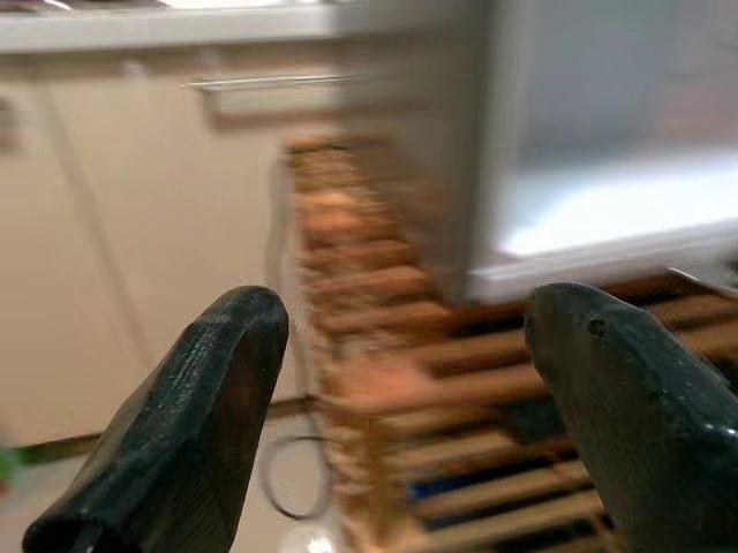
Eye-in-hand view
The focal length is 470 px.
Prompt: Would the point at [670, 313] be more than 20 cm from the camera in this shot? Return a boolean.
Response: True

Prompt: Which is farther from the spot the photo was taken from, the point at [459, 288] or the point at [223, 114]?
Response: The point at [223, 114].

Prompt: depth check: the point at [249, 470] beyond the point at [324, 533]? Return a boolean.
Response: False

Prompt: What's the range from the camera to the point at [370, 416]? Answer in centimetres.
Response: 28.6 cm.

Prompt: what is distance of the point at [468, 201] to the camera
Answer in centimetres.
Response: 26.8 cm.

